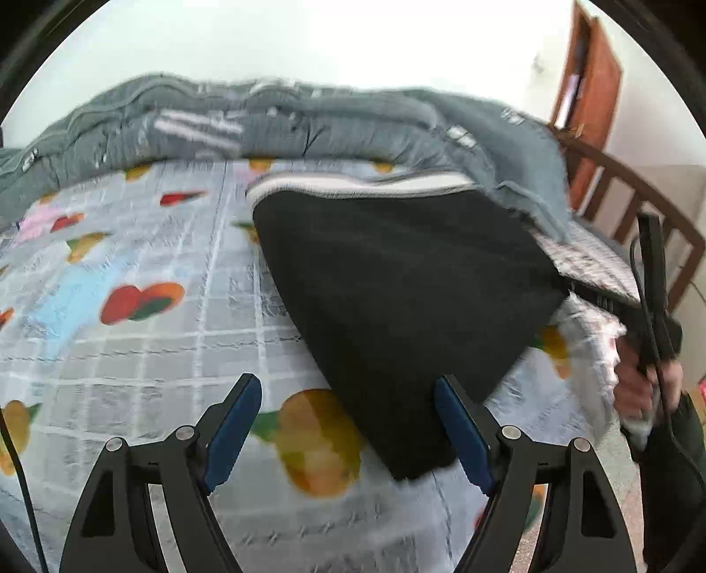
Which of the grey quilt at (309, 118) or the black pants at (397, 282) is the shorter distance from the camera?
black pants
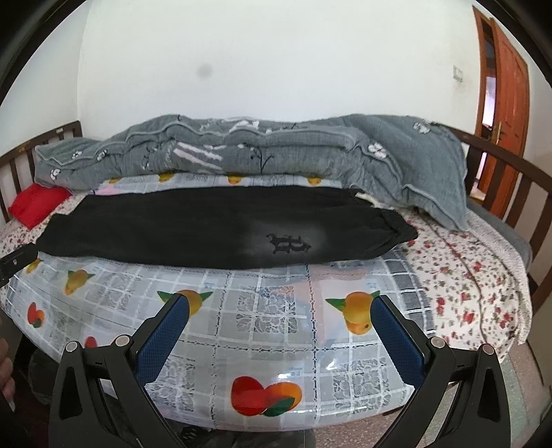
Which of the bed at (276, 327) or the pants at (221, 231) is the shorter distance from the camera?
bed
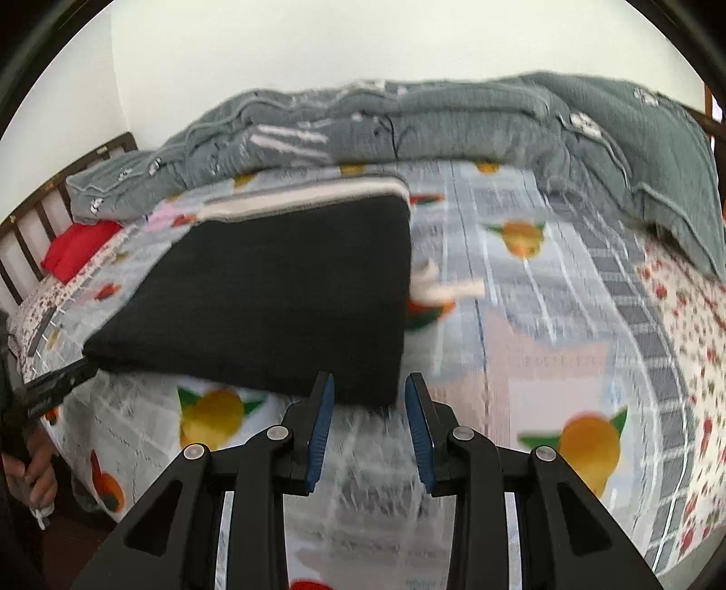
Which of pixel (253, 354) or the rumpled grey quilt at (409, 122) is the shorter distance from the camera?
pixel (253, 354)
